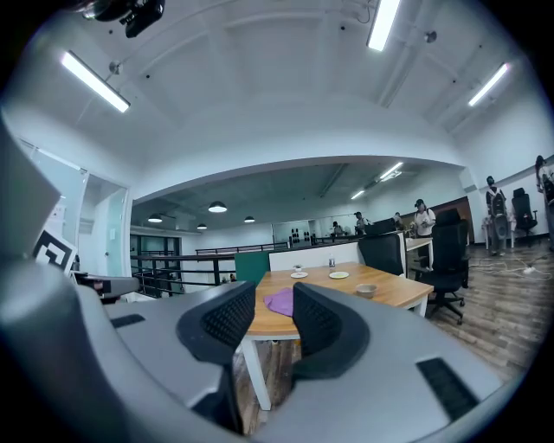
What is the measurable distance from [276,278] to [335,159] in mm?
1765

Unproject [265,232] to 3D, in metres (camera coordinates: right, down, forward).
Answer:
(-0.489, 0.677, 6.272)

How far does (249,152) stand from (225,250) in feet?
18.517

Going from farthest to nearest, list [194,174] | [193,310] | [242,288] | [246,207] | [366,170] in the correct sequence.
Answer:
[246,207] → [366,170] → [194,174] → [242,288] → [193,310]

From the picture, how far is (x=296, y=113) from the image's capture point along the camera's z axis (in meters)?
1.824

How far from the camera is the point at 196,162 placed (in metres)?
1.853

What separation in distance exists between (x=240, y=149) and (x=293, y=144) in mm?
793

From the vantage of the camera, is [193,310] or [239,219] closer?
[193,310]

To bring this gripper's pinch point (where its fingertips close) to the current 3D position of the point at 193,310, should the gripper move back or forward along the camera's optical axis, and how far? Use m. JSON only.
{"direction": "back", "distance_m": 0.055}

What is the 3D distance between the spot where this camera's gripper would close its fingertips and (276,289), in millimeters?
885

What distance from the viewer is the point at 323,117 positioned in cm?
178.6

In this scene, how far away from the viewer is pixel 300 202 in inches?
237.23

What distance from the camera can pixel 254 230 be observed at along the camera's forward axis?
630.4 cm

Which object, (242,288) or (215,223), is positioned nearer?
(242,288)

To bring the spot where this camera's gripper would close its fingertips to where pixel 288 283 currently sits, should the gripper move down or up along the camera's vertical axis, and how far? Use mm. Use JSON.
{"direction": "down", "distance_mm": 461}

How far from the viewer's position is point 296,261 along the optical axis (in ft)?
4.614

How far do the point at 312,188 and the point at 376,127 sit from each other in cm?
362.7

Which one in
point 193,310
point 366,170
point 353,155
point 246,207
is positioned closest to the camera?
point 193,310

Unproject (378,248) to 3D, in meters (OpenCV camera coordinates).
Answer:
(1.189, 0.350, 1.250)

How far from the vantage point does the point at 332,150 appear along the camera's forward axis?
1681 mm

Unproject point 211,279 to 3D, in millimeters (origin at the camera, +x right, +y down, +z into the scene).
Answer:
(-2477, 2397, 4503)

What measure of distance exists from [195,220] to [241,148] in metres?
5.634

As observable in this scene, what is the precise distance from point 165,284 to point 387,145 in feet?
29.698

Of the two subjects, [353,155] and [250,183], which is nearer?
[353,155]

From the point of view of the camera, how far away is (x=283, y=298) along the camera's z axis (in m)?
0.698

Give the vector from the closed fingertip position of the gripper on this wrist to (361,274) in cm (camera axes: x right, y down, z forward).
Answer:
(68.5, 39.2, 76.6)

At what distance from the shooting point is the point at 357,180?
4704 mm
